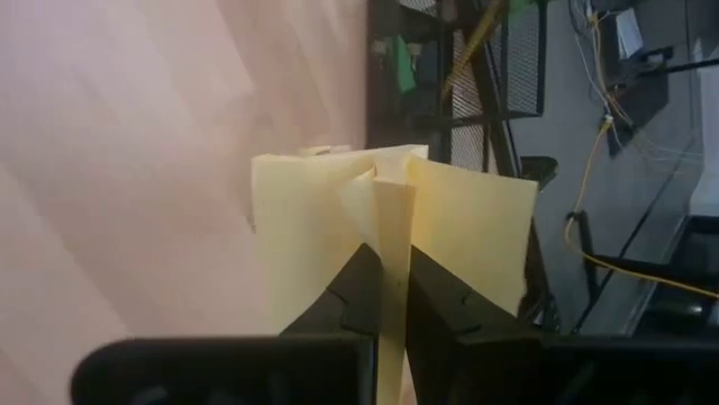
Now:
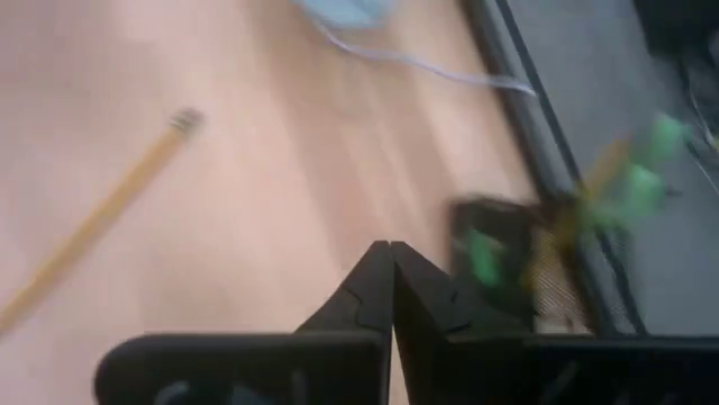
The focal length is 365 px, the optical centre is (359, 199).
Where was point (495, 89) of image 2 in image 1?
out of view
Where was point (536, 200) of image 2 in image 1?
[453, 13]
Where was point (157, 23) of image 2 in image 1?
out of view
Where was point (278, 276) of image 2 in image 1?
[164, 67]
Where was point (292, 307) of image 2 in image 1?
[189, 106]
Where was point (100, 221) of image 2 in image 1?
out of view
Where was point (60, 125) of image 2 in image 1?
out of view
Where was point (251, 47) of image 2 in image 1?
out of view
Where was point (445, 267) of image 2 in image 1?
[362, 74]
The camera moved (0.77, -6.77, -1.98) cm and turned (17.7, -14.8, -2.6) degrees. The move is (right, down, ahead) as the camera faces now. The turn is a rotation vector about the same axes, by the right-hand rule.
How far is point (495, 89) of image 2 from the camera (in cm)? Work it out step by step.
Same point in image 1: out of view, so can't triangulate
Estimated depth ≈ 39.8 cm
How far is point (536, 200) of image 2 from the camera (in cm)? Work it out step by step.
Same point in image 1: (453, 13)
Lens distortion: small
Corrected for the turn = (453, 13) rotated by (-17.7, 14.8, 2.6) degrees = (554, 134)
Disparity in y = 134 − 200 = -66 px
Pixels from centre = 134 − 199 = -65 px
Depth = (focal length × move down − pixels from centre × move ahead) / disparity = (365 × (-6.77) − (-65) × (-1.98)) / (-66) = (-2471.05 − 128.7) / (-66) = -2599.75 / (-66) = 39.4 cm
